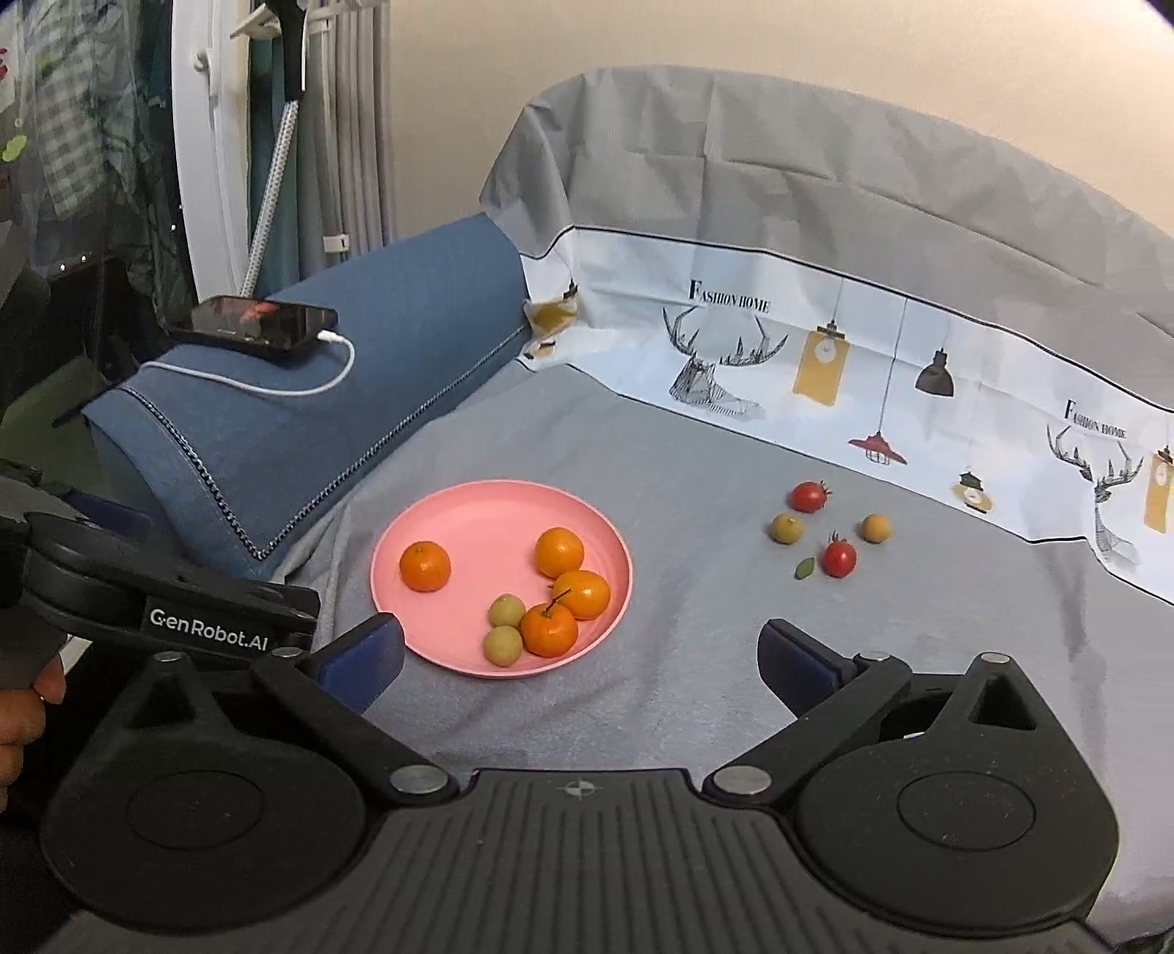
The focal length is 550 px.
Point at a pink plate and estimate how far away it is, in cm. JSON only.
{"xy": [469, 529], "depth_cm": 45.7}
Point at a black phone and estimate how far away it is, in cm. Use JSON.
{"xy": [253, 318], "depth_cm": 39.8}
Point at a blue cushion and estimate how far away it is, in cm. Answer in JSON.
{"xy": [308, 434], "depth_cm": 40.1}
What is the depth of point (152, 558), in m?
0.119
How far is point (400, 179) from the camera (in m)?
1.007
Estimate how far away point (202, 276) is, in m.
0.905
